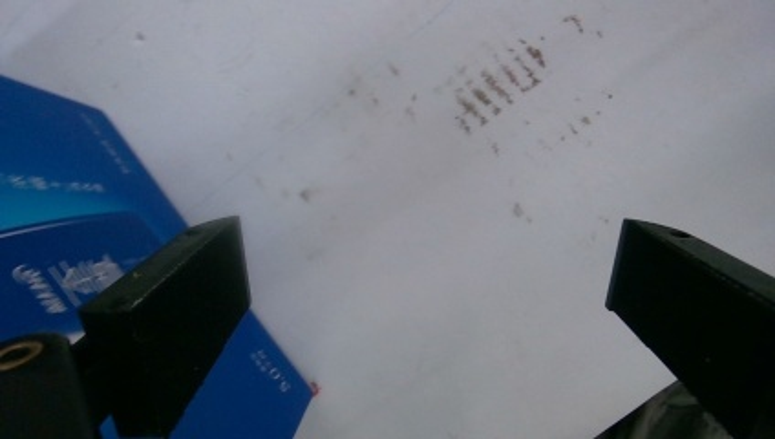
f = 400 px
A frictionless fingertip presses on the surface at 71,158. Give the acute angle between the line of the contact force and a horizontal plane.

0°

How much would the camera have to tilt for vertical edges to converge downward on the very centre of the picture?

3°

